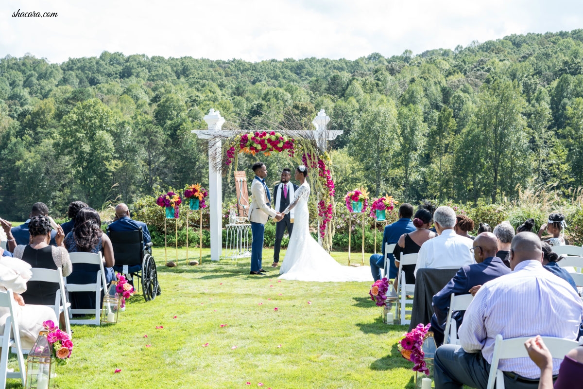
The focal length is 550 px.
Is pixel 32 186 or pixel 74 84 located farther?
pixel 74 84

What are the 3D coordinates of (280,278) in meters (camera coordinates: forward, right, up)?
(9.50, -0.19, -1.44)

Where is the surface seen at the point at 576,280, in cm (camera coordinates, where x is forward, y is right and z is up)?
(486, 250, -76)

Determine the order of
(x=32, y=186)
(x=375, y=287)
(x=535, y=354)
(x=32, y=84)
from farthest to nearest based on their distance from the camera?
(x=32, y=84)
(x=32, y=186)
(x=375, y=287)
(x=535, y=354)

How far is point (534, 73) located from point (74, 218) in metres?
67.2

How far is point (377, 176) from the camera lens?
56.5 m

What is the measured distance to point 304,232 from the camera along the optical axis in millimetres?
10086

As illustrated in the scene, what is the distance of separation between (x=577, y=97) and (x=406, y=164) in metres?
16.8

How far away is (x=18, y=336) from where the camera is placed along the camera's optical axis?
4.15 m

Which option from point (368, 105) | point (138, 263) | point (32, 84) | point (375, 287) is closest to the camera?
point (375, 287)

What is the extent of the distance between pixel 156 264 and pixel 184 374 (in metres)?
7.23

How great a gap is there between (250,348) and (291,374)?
885 mm

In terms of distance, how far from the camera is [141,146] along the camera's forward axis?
174 ft

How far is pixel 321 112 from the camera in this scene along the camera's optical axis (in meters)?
12.5

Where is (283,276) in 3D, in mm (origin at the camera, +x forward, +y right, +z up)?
(9586, -130, -1414)

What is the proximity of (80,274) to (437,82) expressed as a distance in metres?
73.2

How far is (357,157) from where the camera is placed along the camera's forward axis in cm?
5675

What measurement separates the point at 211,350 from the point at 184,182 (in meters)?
47.4

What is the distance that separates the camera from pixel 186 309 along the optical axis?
7.20 meters

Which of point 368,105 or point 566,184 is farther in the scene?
point 368,105

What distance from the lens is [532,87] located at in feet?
200

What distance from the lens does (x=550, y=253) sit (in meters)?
4.21

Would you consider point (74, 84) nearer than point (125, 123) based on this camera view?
No
